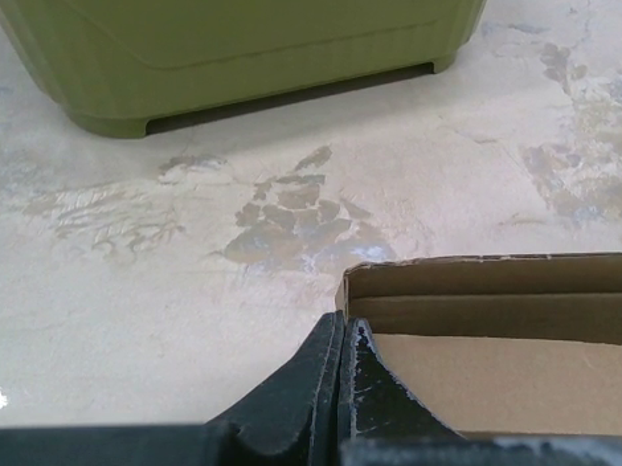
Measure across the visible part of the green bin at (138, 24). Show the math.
Actual size ≈ 31.7 cm
Edges: (5, 31), (473, 31)
Size in the image = 473 − 5 = 468 px
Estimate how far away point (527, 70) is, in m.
0.46
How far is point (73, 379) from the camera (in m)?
0.26
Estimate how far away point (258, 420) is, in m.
0.08
